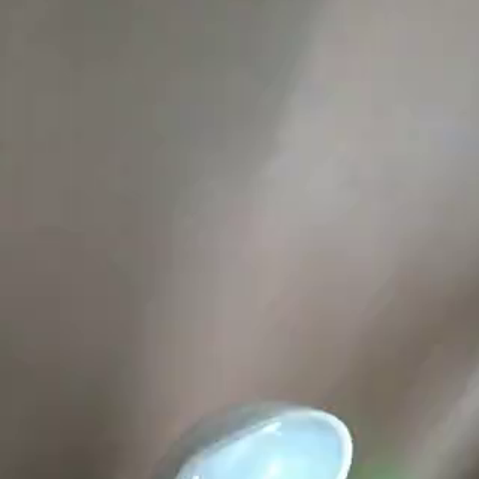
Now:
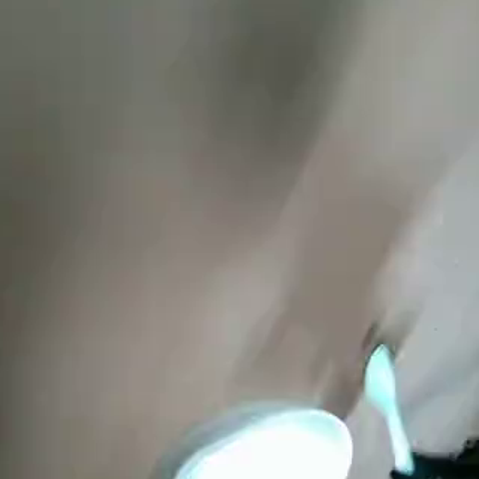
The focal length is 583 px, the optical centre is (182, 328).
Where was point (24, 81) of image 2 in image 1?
[207, 26]
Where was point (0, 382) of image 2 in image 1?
[171, 299]
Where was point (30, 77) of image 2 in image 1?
[212, 22]
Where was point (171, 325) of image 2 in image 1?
[311, 241]
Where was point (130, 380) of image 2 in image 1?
[274, 293]
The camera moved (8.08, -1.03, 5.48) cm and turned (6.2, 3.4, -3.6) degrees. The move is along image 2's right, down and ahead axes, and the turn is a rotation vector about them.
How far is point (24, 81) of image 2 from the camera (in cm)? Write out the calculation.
In image 1: (207, 26)
Lens distortion: small
Without the rotation = (207, 26) rotated by (-6.2, -3.4, 3.6) degrees = (188, 103)
Shift in x = 188 - 24 = 164 px
Pixels from centre = 188 - 182 = 6 px
Depth = (focal length * move right - pixels from centre * move ahead) / shift = (583 * 8.08 - 6 * 5.48) / 164 = (4710.64 - 32.88) / 164 = 4677.76 / 164 = 28.5 cm
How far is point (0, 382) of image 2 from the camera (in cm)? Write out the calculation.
In image 1: (171, 299)
Lens distortion: small
Without the rotation = (171, 299) rotated by (-6.2, -3.4, 3.6) degrees = (136, 360)
Shift in x = 136 - 0 = 136 px
Pixels from centre = 136 - 182 = -46 px
Depth = (focal length * move right - pixels from centre * move ahead) / shift = (583 * 8.08 - (-46) * 5.48) / 136 = (4710.64 - (-252.08)) / 136 = 4962.72 / 136 = 36.5 cm
